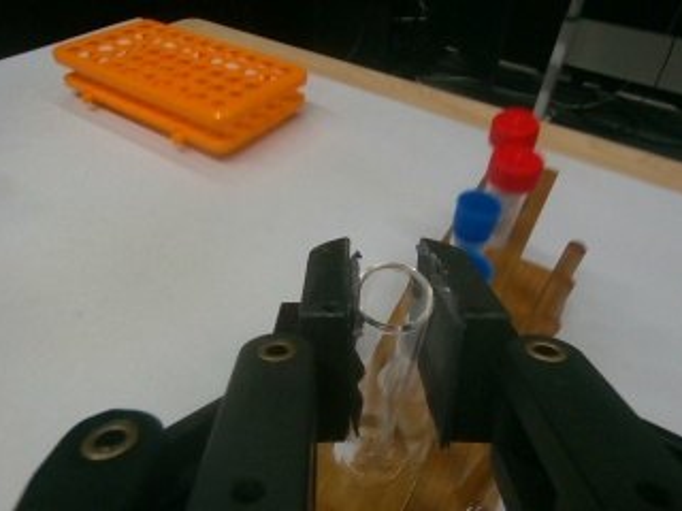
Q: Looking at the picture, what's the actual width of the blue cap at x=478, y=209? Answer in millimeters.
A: 15 millimeters
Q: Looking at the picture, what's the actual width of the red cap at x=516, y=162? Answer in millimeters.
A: 20 millimeters
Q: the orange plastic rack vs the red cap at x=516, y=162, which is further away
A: the orange plastic rack
